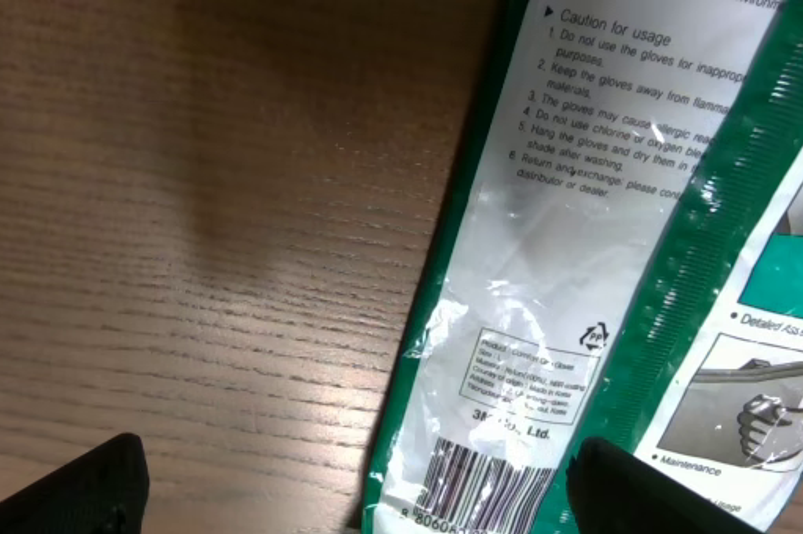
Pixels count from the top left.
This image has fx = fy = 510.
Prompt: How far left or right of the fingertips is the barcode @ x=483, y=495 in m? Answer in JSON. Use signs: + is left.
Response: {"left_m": -0.039}

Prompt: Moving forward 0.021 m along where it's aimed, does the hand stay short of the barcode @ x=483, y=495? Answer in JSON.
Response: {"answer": true}

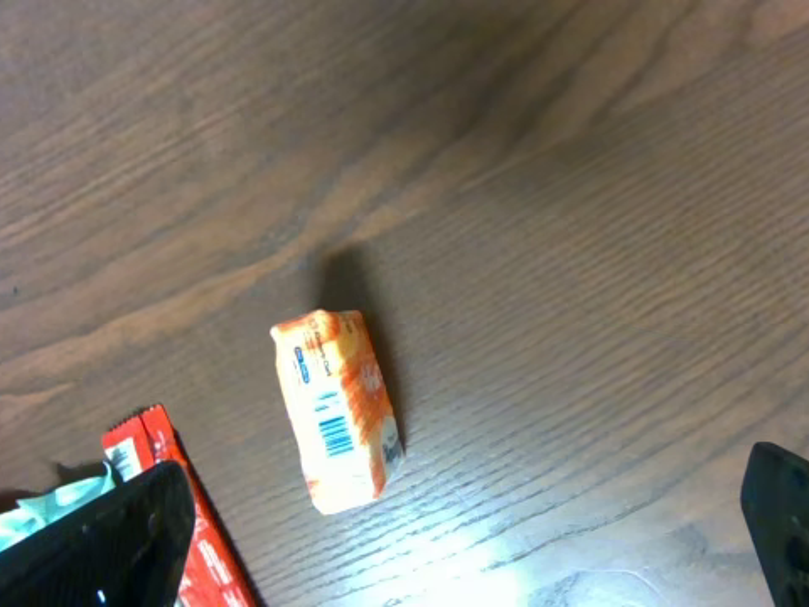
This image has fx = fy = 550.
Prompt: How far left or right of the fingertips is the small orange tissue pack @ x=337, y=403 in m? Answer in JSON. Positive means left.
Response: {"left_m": 0.044}

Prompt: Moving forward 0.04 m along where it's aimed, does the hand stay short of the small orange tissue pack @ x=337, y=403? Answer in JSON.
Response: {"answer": true}

